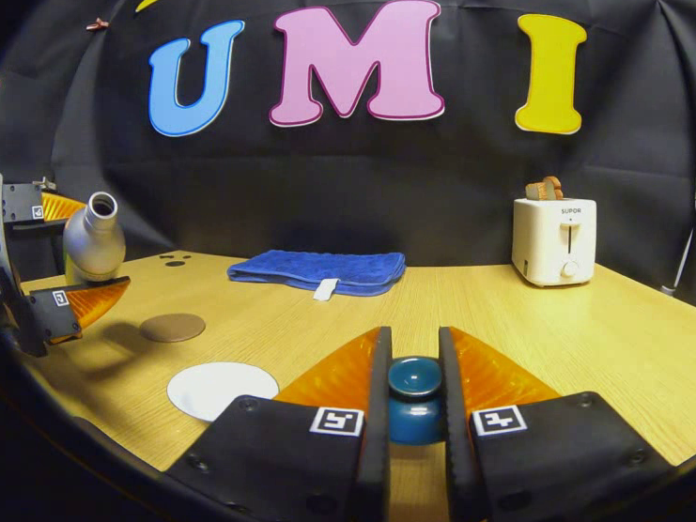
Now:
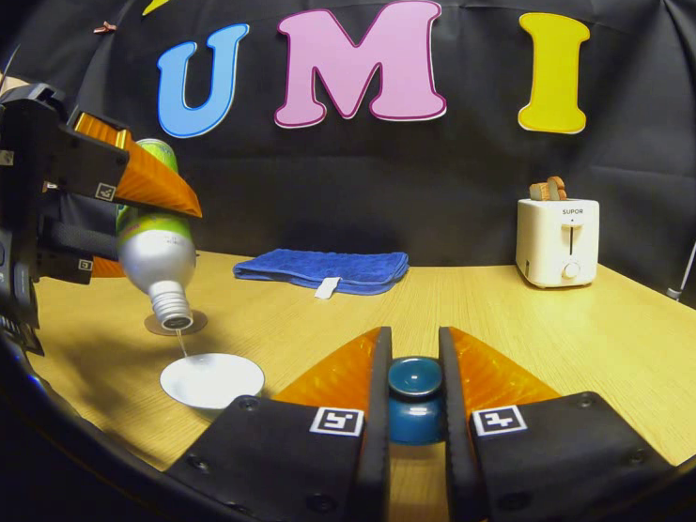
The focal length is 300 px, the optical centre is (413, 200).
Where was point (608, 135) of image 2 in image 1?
[603, 136]
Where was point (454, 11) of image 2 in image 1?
[452, 11]
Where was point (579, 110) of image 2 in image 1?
[575, 111]
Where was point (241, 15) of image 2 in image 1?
[237, 12]
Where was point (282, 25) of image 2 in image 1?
[278, 23]
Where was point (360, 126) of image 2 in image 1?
[356, 125]
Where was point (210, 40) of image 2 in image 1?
[204, 37]
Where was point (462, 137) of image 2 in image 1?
[460, 137]
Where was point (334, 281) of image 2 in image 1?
[333, 282]
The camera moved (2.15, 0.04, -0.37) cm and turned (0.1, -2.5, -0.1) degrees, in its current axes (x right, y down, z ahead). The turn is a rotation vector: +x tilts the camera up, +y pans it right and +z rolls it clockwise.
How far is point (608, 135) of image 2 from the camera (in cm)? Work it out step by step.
In image 1: (603, 136)
Lens distortion: too large to triangulate
Depth ~ 55.3 cm
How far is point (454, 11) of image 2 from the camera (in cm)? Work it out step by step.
In image 1: (452, 11)
Lens distortion: too large to triangulate
Depth ~ 52.2 cm
